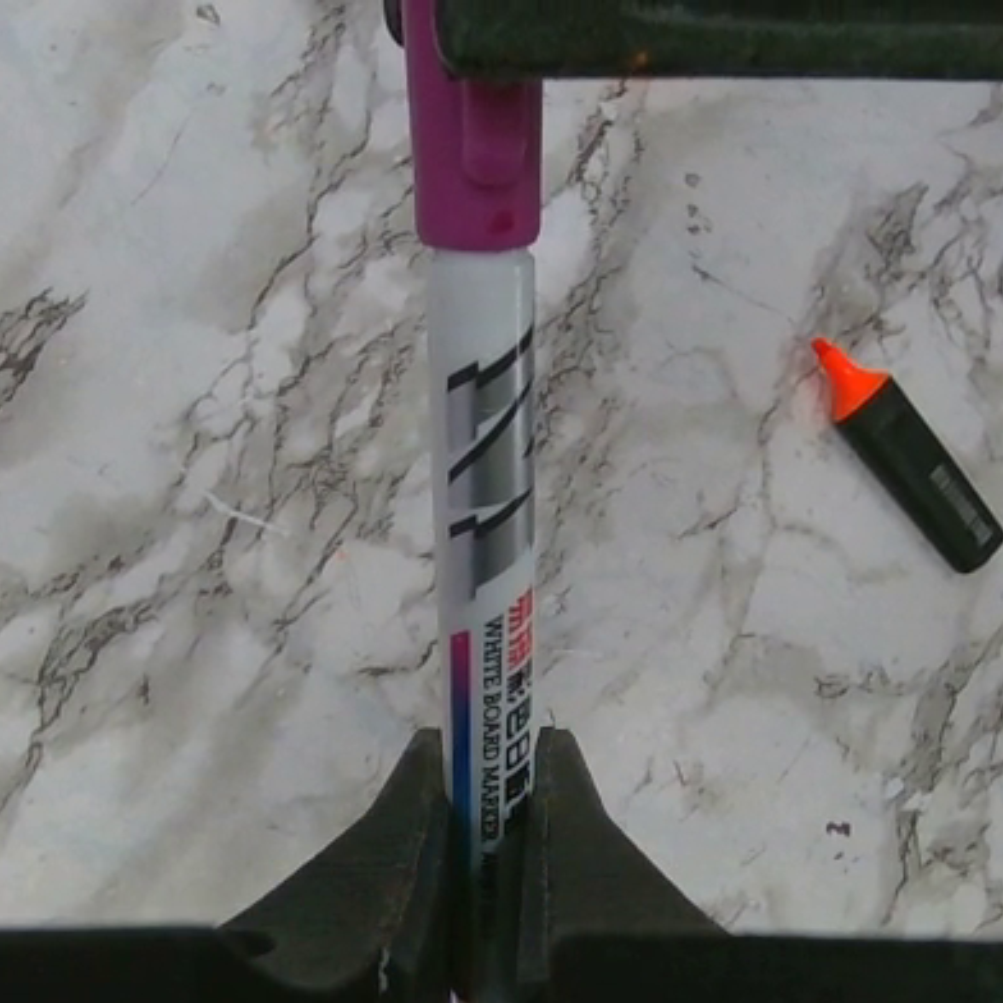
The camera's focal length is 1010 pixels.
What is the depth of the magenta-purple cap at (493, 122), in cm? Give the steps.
True span ≈ 1.1 cm
Opposite edges: (413, 128), (540, 120)
Span in pixels = √((540 − 413)² + (128 − 120)²) = 127 px
Depth = focal length × true span / span in pixels = 1010 × 1.1 / 127 = 8.7 cm
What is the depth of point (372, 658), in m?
0.294
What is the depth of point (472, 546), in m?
0.098
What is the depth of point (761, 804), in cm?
32.5
